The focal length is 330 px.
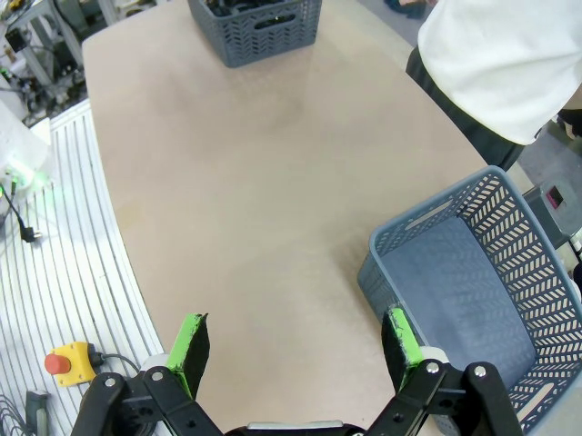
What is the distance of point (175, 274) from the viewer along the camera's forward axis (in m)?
0.434

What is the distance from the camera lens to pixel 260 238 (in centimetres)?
45.5

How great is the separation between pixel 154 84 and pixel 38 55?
1.580 m

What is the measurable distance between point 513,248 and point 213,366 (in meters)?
0.435

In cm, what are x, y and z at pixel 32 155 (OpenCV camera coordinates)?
(-62.8, -16.6, 61.0)

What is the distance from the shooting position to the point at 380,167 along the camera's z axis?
1.649ft

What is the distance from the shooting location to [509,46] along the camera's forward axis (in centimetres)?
39.9

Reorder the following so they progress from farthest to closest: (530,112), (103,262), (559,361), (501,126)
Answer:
(103,262) > (501,126) > (530,112) > (559,361)

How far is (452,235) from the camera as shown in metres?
0.457

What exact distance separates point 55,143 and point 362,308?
84.1 centimetres

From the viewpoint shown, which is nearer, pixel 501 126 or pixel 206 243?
pixel 206 243

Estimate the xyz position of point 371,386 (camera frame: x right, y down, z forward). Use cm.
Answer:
(10.2, 20.8, 38.0)

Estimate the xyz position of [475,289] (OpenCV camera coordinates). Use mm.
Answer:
(269, 95, 426)

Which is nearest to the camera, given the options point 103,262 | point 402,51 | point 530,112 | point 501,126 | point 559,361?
point 559,361

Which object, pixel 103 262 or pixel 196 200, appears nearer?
pixel 196 200

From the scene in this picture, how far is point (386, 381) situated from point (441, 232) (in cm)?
23.1

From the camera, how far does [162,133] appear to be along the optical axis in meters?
0.525

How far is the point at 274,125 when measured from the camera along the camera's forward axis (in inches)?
20.90

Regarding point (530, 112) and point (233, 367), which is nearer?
point (233, 367)

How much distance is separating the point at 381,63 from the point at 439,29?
0.143 metres

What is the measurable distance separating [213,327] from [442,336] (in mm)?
309

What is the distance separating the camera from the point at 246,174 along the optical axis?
19.42 inches

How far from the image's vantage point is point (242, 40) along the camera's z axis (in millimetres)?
528
